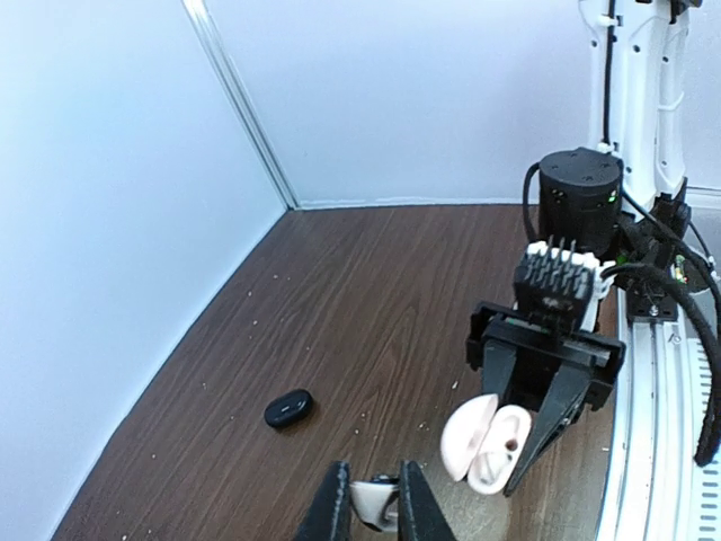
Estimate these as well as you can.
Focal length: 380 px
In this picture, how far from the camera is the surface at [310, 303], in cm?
Estimated at 61 cm.

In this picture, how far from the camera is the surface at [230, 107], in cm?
Maybe 76 cm.

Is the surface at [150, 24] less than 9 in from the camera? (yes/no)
no

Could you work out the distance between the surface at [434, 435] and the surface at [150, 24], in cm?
Best guess: 87 cm.

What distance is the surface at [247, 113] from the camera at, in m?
About 0.78 m.

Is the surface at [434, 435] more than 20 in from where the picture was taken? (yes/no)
no

